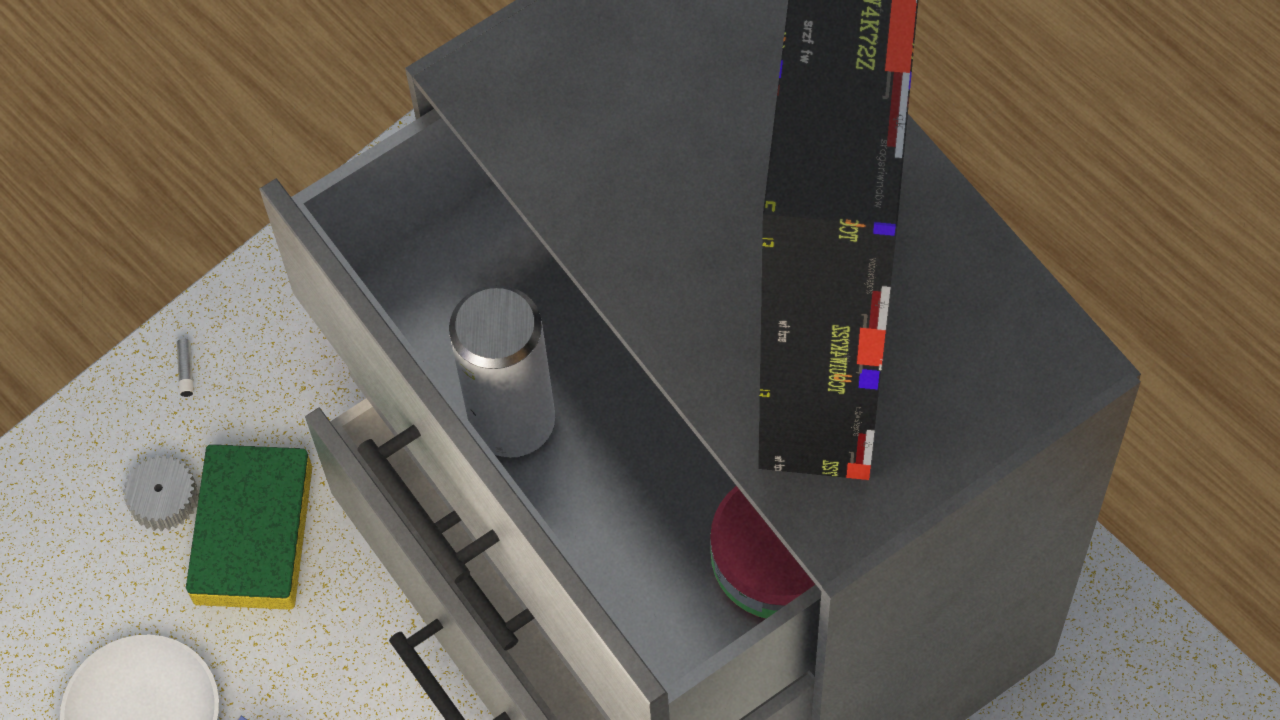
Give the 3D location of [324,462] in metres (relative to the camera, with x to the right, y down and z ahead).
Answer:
(-0.221, 0.072, 1.888)

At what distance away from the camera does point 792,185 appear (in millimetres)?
1220

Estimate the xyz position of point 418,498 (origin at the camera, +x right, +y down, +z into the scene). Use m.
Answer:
(-0.161, 0.101, 1.953)

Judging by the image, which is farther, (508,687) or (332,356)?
(332,356)

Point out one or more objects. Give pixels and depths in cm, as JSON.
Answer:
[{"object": "sponge", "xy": [249, 527], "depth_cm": 192.7}, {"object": "can", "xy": [503, 369], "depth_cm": 152.6}]

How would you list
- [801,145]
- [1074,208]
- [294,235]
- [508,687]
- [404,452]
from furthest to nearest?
[1074,208] > [404,452] > [508,687] > [294,235] > [801,145]

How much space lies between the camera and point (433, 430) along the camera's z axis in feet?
5.013

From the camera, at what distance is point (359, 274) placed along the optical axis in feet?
5.578

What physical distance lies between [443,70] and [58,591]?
57.3 cm

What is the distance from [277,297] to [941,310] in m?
0.689

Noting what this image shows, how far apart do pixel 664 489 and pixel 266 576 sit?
40.3 cm

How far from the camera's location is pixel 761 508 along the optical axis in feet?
4.808

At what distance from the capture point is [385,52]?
291.0 centimetres

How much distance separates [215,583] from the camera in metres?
1.909

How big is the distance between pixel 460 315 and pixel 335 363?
49.7cm

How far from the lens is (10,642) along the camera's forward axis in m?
1.927

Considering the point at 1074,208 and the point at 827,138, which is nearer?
the point at 827,138

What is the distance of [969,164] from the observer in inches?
111.25
